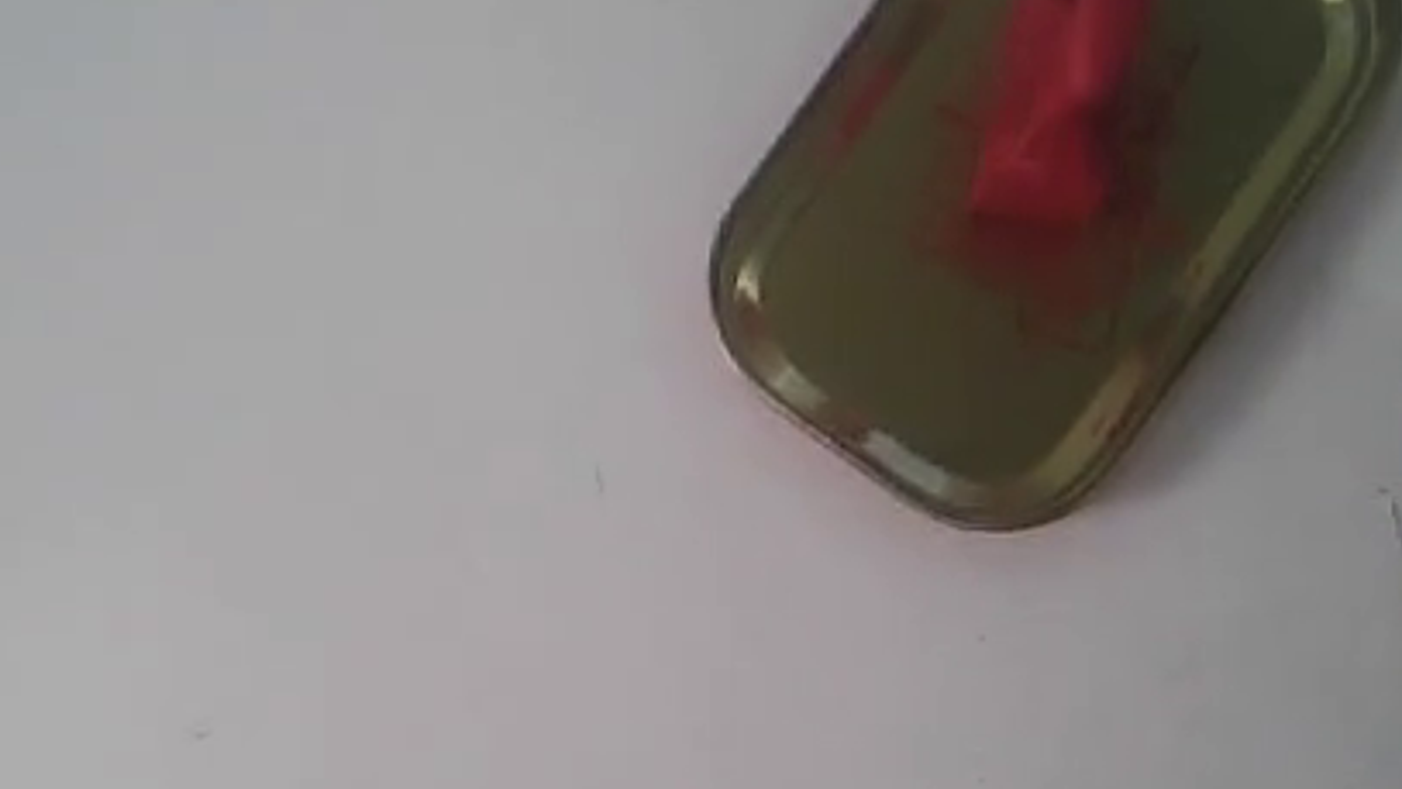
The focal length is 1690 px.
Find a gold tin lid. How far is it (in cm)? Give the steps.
Location: (980, 360)
Opposite edges: (866, 22), (1237, 284)
Span in pixels = √((1237 − 866)² + (284 − 22)²) = 454 px
Physical span ≈ 8.4 cm
Distance from the camera = focal length × physical span ÷ span in pixels = 1690 × 8.4 ÷ 454 = 31.3 cm
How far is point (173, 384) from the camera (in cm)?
32.0
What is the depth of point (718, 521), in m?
0.315
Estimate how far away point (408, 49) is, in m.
0.325
